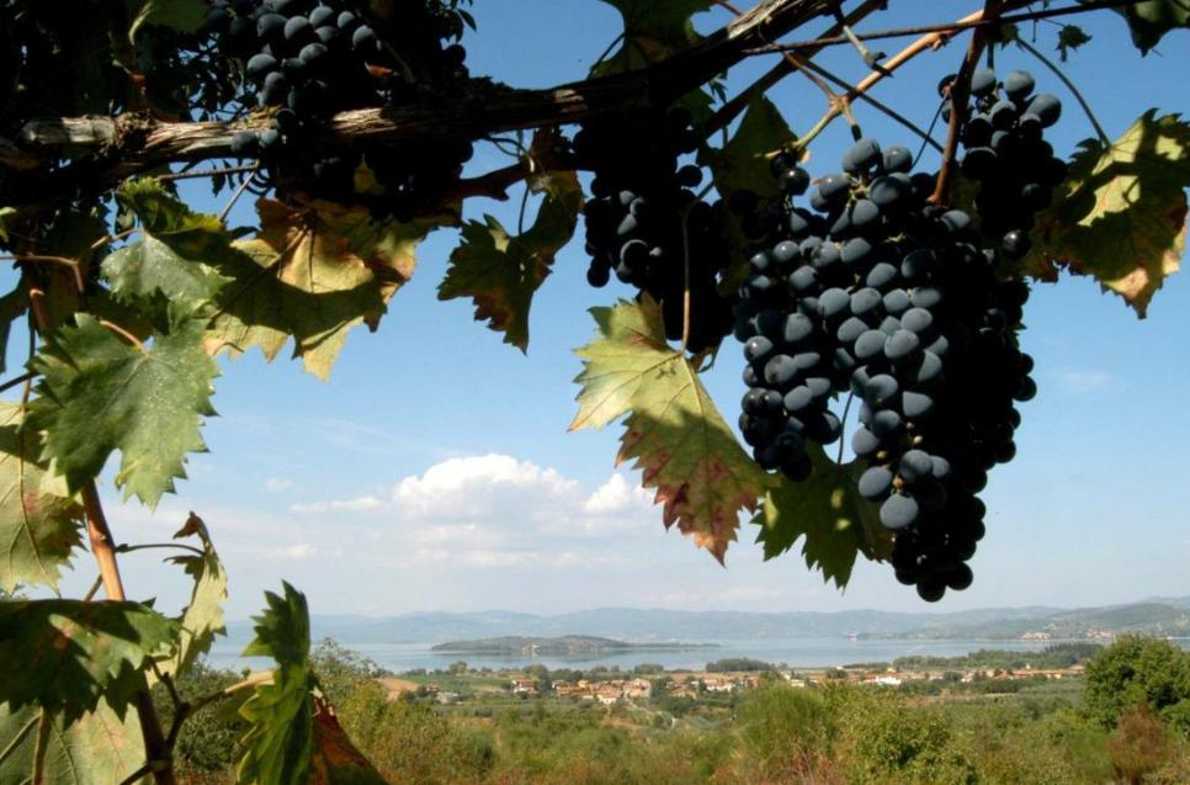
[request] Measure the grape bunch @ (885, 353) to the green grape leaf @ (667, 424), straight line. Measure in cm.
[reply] The distance is about 11.3 cm.
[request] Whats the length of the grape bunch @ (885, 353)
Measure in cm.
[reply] It measures roughly 21.2 cm.
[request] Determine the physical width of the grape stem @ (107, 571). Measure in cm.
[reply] 1.0 cm or so.
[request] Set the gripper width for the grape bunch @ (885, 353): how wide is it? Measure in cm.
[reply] About 14.4 cm, judging by the image.
